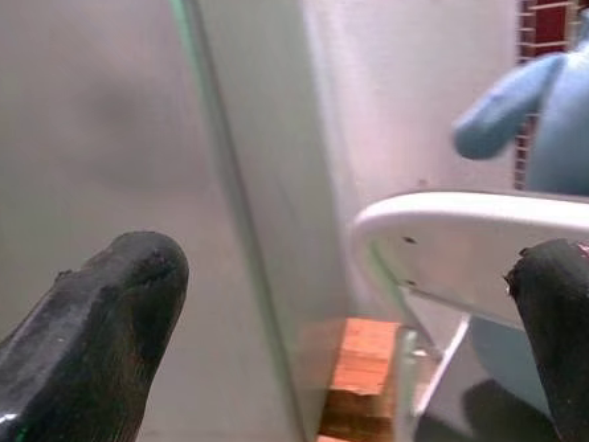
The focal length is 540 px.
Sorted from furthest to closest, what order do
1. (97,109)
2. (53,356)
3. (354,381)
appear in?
(354,381), (97,109), (53,356)

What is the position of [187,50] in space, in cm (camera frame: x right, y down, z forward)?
(-9.4, -15.0, 47.1)

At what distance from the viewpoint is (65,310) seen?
0.069 meters

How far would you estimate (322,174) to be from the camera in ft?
2.869

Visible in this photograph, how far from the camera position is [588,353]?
0.075 metres

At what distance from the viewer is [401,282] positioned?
427 millimetres

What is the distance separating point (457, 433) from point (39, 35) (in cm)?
60.1

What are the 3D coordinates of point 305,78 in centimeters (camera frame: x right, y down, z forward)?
(1.6, -21.4, 80.2)

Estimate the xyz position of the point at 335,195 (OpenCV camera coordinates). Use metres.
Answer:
(0.075, -0.046, 0.958)

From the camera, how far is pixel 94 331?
6.7 centimetres

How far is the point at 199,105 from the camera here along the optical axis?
492mm

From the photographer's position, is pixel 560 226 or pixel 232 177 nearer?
pixel 560 226

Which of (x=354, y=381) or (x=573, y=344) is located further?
(x=354, y=381)

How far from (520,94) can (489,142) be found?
0.035 meters

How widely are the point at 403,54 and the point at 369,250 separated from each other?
0.523 m

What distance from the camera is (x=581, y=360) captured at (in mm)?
77

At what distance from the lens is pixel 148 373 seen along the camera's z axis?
0.085 m

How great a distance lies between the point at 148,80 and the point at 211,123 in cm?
6.8

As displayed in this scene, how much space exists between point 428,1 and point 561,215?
59.0 cm

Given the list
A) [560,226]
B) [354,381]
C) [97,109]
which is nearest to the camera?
[560,226]

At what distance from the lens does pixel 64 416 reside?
0.196 ft

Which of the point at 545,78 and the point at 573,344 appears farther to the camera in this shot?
the point at 545,78

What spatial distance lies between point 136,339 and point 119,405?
1.0 centimetres
